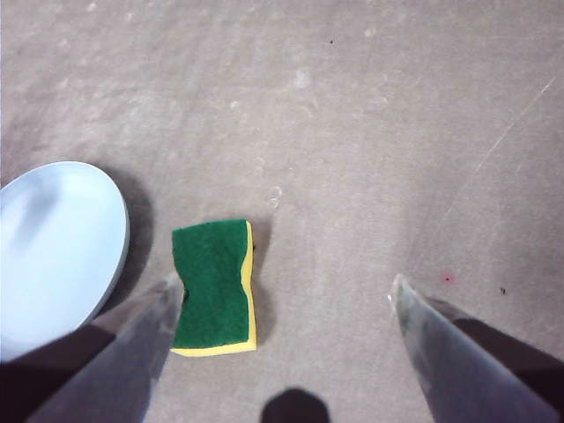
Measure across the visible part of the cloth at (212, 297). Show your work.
Real span ≈ 10.2 cm
Endpoints: (210, 222), (214, 355)
Span in pixels = √((214 - 210)² + (355 - 222)²) = 133 px
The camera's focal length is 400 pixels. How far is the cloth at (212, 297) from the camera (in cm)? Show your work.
Distance from the camera = focal length × real span / span in pixels = 400 × 10.2 / 133 = 30.7 cm
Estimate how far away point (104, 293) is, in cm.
33.9
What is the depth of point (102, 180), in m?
0.39
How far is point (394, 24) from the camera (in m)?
0.42
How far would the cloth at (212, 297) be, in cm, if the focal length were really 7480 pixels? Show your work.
Distance from the camera = focal length × real span / span in pixels = 7480 × 10.2 / 133 = 573.7 cm
